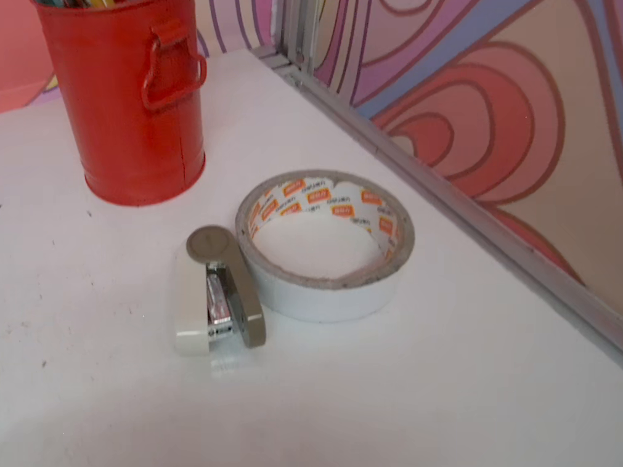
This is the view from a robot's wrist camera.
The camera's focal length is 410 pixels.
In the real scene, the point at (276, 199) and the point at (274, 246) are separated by 28 millimetres, point to point.
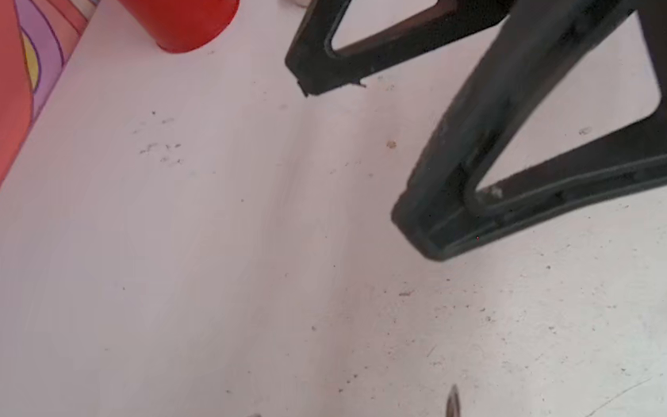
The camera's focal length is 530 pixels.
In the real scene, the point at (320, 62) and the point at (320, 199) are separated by 220 millimetres, point to point.
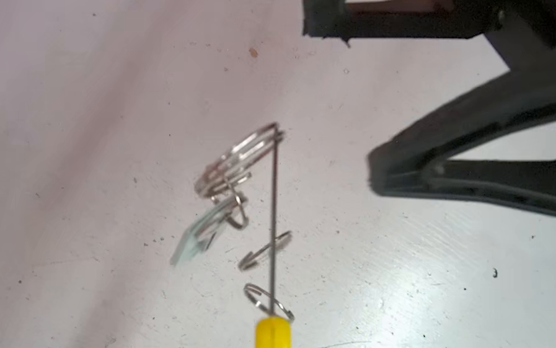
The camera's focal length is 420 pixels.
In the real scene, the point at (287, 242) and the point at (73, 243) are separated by 146 millimetres, point to point.
